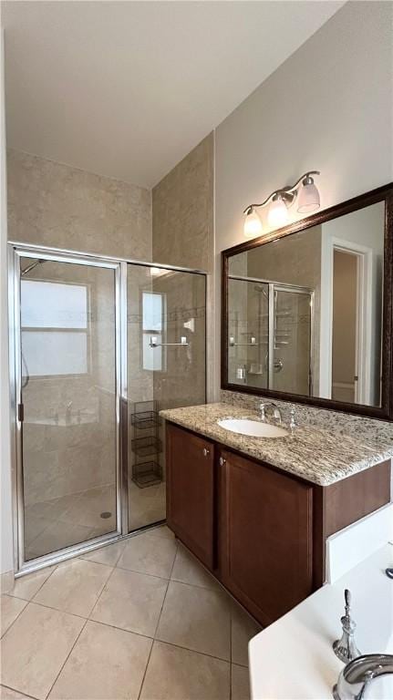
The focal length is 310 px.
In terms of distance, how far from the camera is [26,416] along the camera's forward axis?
83.3 inches

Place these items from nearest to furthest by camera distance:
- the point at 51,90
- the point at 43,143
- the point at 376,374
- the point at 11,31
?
the point at 376,374 < the point at 11,31 < the point at 51,90 < the point at 43,143

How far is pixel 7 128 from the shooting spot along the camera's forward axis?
217 cm

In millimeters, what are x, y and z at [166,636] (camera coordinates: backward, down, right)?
(-1351, 1269, -133)

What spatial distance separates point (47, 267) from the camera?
2021mm

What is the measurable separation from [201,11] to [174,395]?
2275mm

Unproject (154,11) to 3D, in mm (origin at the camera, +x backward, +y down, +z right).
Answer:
(-1418, -1574, -195)

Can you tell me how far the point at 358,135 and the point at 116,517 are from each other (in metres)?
2.58

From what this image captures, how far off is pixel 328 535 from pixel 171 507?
1126 mm

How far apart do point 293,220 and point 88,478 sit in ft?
7.70

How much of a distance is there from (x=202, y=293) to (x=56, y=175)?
5.28 ft

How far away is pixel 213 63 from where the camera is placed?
1.70 meters

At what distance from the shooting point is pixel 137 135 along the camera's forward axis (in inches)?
89.3

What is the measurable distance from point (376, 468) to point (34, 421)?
215cm

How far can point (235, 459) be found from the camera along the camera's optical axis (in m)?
1.35

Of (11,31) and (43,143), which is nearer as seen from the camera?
(11,31)

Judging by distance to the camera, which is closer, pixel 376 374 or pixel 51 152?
pixel 376 374

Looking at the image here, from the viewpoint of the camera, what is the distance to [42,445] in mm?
2291

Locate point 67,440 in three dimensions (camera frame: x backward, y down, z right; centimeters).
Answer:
(-242, 72, -103)

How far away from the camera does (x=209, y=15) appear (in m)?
1.44

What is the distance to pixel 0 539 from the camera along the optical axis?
1.59 m

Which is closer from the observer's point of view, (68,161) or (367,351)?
(367,351)

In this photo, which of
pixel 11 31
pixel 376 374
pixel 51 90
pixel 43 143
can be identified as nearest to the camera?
pixel 376 374
